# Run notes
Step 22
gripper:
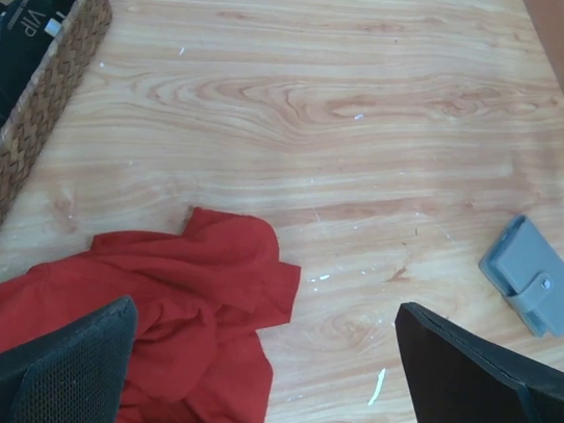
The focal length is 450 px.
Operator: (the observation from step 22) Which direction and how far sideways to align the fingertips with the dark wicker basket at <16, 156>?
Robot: 15 cm left
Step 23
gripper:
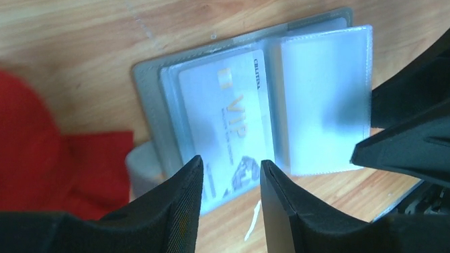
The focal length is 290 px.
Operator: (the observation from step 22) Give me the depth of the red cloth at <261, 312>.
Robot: about 35 cm
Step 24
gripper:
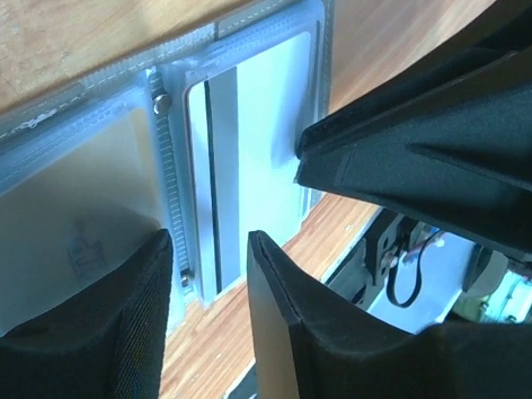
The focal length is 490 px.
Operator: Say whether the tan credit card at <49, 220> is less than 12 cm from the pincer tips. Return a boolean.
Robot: true
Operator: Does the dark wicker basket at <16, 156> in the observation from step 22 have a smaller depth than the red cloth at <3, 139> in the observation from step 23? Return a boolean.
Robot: false
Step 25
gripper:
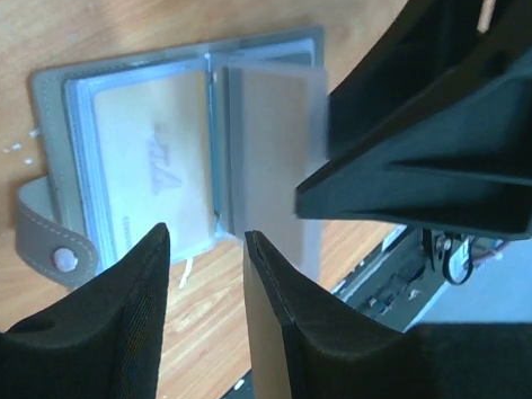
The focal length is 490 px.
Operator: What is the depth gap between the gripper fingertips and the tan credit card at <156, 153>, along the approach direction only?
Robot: about 6 cm
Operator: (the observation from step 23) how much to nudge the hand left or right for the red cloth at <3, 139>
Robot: 8 cm left
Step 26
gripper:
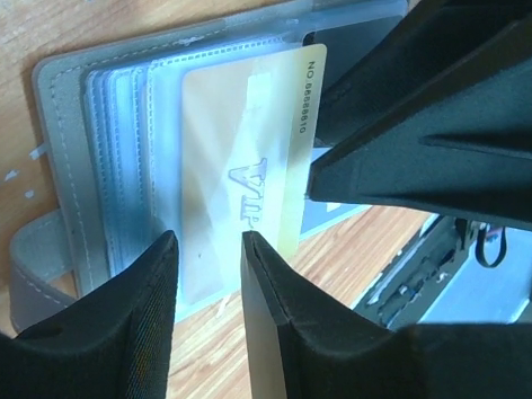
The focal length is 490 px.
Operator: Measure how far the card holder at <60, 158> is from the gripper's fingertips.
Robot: about 5 cm
